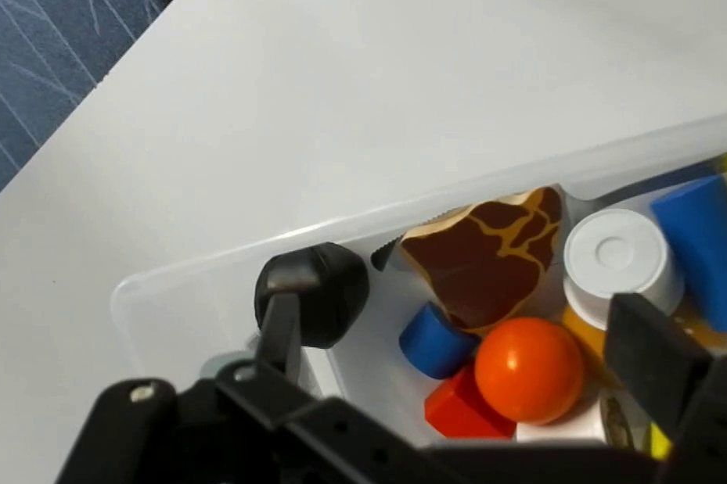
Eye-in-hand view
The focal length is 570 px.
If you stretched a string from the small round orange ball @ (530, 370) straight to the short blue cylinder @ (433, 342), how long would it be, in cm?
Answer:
5.5
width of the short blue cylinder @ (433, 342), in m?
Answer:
0.035
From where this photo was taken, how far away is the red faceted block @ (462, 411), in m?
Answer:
0.292
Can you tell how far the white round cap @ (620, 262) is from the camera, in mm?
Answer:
223
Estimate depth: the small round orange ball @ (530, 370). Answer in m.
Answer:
0.262
